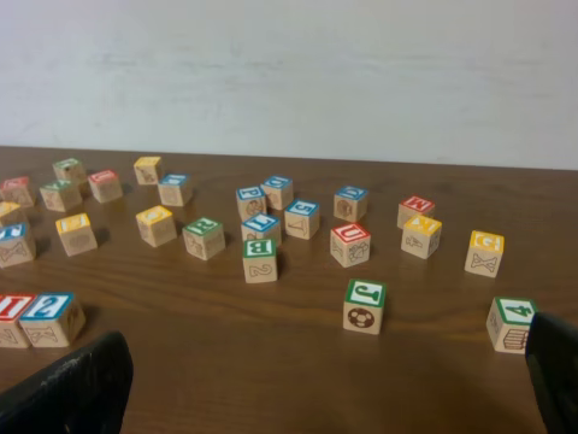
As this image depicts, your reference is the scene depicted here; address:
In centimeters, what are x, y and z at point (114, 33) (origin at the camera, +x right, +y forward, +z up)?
(-25.5, 59.0, 27.1)

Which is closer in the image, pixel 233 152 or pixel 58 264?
pixel 58 264

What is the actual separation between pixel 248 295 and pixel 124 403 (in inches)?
10.57

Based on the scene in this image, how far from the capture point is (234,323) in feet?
1.093

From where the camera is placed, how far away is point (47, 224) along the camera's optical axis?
19.10 inches

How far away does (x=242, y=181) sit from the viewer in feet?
1.865

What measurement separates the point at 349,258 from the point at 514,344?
159mm

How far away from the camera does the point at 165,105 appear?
0.633m

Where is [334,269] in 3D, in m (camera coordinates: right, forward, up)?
(0.046, 0.387, -0.052)

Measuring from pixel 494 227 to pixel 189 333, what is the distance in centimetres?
34.8

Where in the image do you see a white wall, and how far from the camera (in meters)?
(322, 72), 0.559 meters

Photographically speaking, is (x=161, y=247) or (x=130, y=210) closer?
(x=161, y=247)

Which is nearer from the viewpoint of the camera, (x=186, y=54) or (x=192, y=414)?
(x=192, y=414)

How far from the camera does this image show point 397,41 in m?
0.517

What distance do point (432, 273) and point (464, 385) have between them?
0.409 feet

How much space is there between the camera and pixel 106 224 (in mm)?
482

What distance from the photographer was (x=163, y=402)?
0.275 meters

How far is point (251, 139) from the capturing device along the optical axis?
63.3 cm
